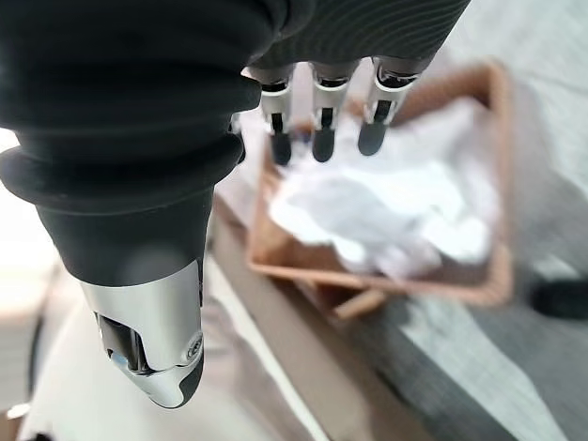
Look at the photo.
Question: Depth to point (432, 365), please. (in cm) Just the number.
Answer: 52.8

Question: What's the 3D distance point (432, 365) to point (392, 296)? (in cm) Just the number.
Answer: 13.1

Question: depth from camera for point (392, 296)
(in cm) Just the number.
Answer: 58.1

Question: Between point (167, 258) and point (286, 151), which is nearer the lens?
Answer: point (167, 258)

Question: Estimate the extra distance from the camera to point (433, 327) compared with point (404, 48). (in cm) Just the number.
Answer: 43.3

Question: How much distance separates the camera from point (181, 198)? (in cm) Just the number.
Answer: 6.1

